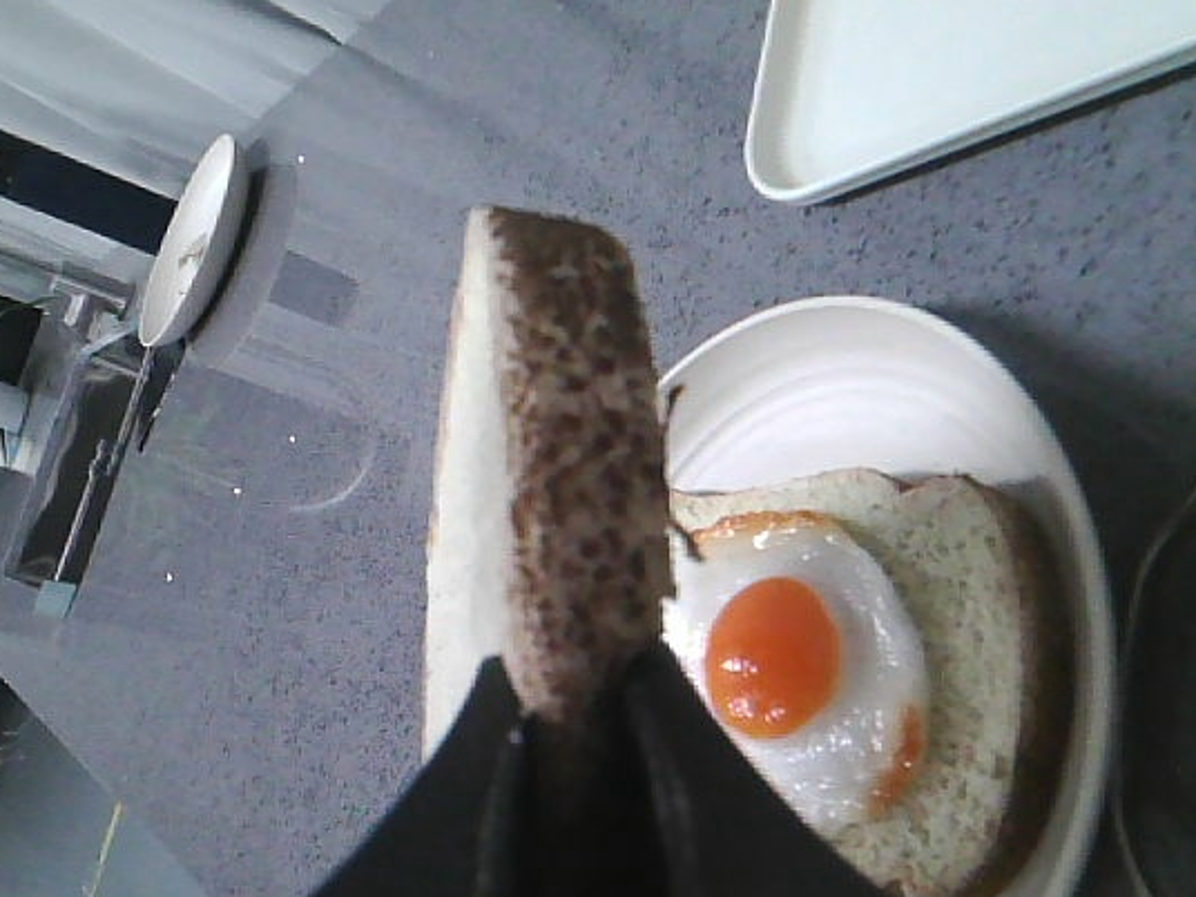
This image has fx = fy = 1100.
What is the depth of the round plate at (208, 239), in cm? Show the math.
Physical size ≈ 19.5 cm
Opposite edges: (161, 344), (233, 144)
Size in pixels = √((233 - 161)² + (344 - 144)²) = 213 px
Depth = focal length × physical size / size in pixels = 1100 × 19.5 / 213 = 100.7 cm
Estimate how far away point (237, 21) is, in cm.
95.6
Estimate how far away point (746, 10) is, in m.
0.409
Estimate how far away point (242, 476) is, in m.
0.725
